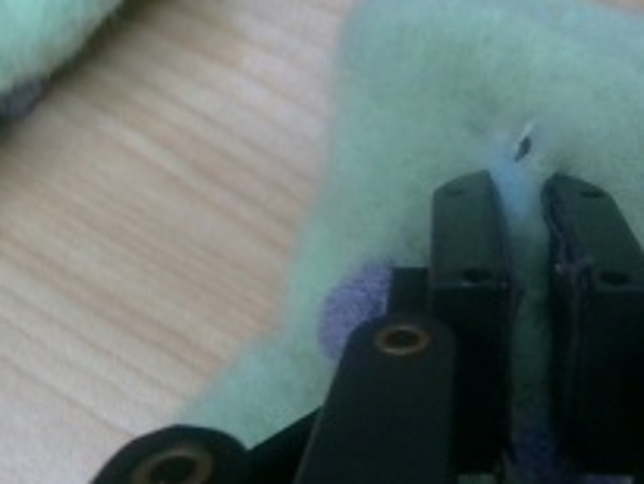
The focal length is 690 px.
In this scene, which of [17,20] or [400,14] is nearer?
[400,14]

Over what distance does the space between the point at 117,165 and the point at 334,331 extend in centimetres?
6.7

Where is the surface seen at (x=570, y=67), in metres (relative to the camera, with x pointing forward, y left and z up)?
(0.084, -0.032, 0.023)

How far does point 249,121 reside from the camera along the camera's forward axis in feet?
0.450

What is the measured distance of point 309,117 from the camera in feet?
0.443

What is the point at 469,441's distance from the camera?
7.4 centimetres

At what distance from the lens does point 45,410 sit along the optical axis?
0.124 metres

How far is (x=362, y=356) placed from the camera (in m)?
0.067

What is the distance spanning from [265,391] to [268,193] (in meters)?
0.045

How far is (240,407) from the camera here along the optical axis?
0.098 m

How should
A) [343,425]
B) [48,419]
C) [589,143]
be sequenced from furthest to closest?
[48,419]
[589,143]
[343,425]

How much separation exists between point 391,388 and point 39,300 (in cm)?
8.8

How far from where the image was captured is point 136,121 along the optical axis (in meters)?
0.141

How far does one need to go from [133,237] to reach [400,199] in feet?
0.193

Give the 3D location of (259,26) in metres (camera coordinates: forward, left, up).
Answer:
(0.145, 0.013, 0.045)

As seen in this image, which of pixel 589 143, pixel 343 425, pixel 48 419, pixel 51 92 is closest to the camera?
pixel 343 425

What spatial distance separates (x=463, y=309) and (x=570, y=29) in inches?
1.72

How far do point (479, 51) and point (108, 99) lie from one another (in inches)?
3.27

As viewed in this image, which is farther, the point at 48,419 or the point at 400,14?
the point at 48,419

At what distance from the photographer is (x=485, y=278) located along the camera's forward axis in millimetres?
74

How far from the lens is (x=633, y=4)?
132mm

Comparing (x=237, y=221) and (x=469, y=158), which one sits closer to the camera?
(x=469, y=158)

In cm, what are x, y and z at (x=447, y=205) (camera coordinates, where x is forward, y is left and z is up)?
(8.6, -1.6, 0.5)
